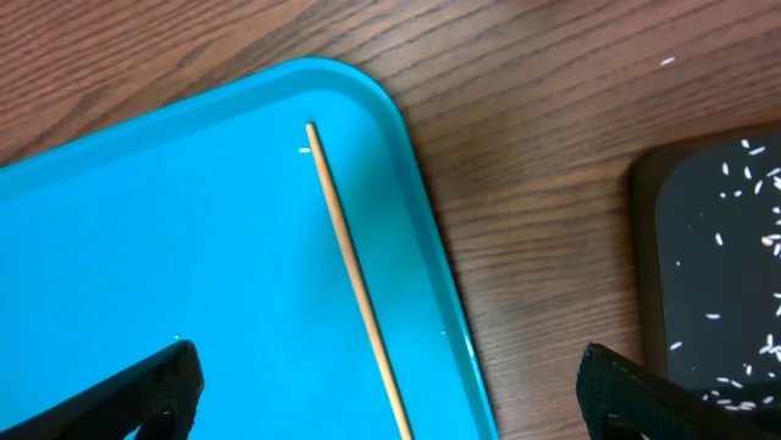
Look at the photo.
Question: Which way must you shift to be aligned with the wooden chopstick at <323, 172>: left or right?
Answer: left

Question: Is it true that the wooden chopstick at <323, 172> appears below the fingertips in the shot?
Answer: no

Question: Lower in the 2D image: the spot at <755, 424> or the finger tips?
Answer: the spot at <755, 424>

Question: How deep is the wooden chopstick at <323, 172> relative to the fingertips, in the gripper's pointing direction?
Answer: approx. 139 millimetres

